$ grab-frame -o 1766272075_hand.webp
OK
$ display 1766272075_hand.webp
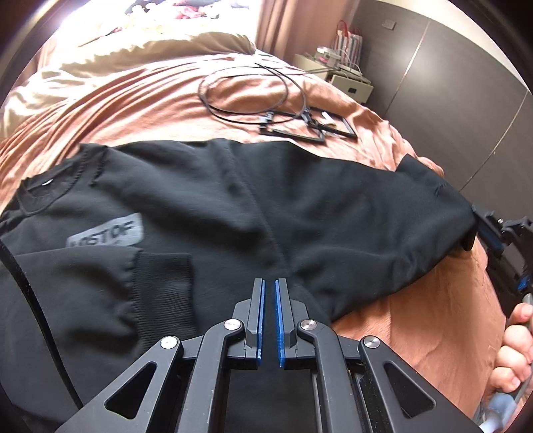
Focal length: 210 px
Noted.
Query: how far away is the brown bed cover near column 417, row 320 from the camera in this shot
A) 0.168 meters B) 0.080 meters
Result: A
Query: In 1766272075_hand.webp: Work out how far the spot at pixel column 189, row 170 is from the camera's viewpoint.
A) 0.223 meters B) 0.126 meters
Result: A
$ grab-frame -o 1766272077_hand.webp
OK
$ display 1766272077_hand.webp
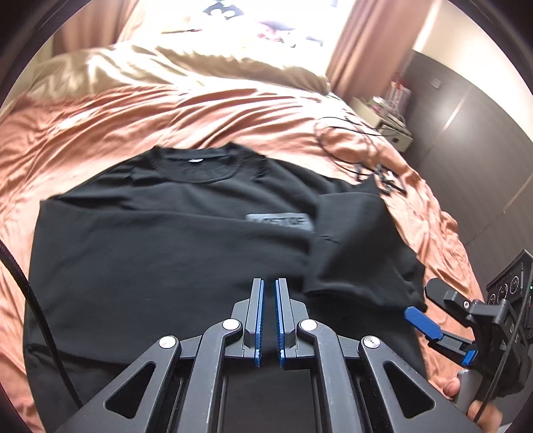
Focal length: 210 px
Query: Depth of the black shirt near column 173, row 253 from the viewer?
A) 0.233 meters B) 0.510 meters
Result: A
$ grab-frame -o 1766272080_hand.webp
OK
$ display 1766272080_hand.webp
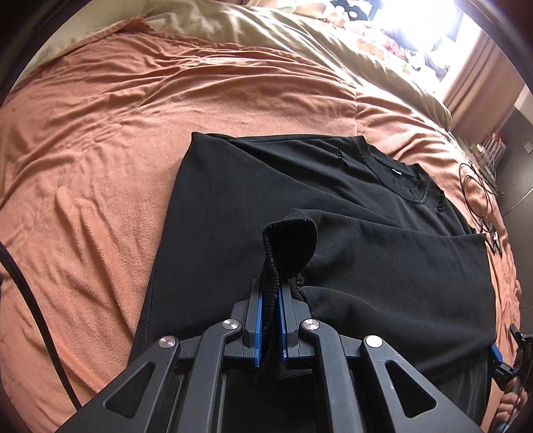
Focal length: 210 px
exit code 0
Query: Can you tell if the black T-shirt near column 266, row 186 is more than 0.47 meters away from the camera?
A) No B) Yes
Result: A
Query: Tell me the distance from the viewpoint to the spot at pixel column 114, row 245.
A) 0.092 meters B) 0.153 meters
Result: B
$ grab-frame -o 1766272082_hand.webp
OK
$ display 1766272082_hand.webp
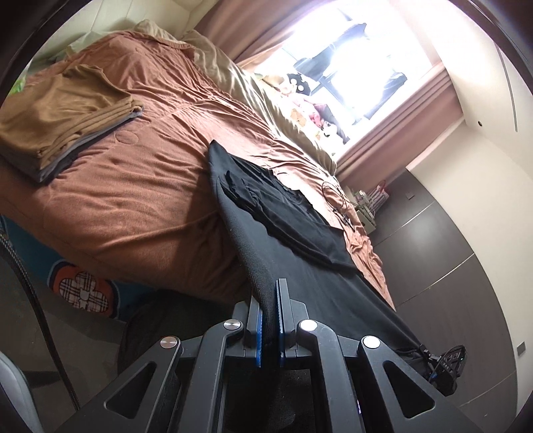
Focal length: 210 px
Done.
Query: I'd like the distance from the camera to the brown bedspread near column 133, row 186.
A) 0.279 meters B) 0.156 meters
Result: A
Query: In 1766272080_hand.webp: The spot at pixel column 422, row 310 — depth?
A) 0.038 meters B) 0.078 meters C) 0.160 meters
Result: C
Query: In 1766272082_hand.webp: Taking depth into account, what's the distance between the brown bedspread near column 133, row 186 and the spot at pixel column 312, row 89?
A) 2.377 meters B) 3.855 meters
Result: A
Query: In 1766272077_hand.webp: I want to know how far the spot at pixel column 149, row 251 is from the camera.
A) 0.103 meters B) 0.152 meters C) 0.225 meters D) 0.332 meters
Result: C
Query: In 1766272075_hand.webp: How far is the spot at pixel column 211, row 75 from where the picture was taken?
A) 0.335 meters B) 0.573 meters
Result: A
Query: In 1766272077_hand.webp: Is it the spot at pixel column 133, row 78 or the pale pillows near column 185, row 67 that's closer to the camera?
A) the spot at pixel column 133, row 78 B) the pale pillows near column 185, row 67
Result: A
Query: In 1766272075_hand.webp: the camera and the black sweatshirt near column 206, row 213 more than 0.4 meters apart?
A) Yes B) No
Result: B
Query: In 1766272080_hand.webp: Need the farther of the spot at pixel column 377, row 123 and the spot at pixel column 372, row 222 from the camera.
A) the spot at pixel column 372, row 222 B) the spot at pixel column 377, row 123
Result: B
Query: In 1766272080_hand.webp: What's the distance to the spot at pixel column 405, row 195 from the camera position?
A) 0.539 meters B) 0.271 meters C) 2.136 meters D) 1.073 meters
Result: B
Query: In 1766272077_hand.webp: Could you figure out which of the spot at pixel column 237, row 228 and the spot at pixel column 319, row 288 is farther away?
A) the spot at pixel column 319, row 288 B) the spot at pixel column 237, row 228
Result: B
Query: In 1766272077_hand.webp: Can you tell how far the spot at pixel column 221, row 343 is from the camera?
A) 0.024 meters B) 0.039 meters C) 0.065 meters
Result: C
